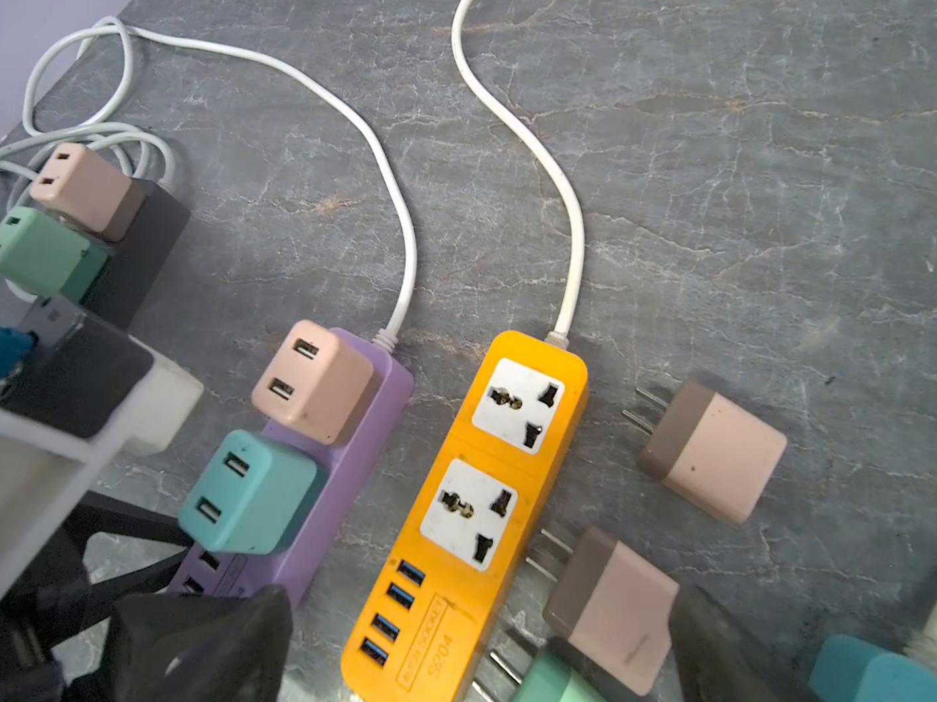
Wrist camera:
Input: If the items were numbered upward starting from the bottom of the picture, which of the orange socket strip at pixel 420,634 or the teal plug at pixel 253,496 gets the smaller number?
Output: The orange socket strip
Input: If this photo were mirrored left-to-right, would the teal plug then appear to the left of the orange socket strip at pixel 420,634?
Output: No
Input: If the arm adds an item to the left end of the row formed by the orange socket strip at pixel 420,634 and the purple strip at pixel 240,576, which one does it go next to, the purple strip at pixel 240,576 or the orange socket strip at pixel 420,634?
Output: The purple strip
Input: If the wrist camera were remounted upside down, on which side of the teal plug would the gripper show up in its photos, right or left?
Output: Left
